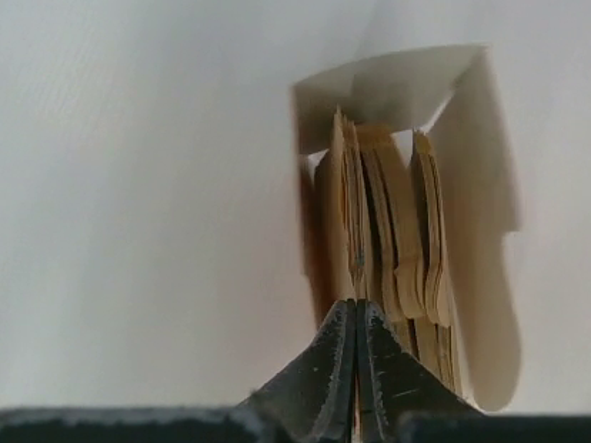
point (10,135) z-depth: 270 mm
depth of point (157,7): 272 mm
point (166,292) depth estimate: 261 mm
